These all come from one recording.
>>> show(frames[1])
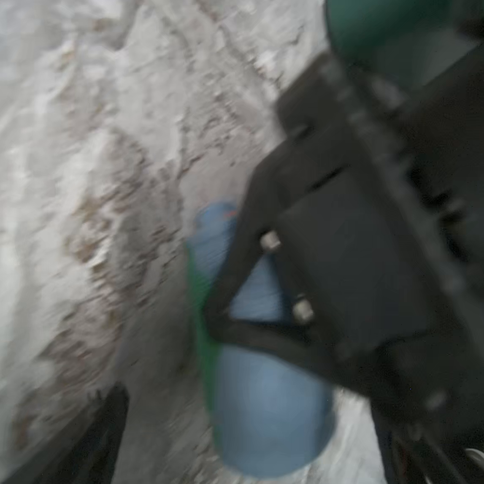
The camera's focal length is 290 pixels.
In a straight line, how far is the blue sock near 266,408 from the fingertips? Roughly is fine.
2 centimetres
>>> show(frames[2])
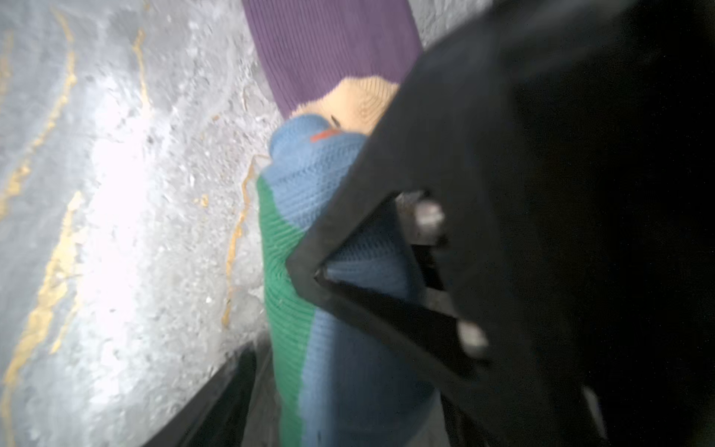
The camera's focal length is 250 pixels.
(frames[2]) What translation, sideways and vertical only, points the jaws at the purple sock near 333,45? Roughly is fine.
Left 0 centimetres / up 10 centimetres
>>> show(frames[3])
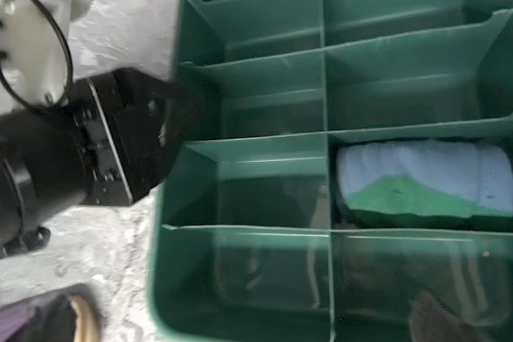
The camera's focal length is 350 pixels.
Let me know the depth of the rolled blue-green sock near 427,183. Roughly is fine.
20 centimetres
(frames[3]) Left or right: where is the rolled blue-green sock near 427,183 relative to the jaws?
Right
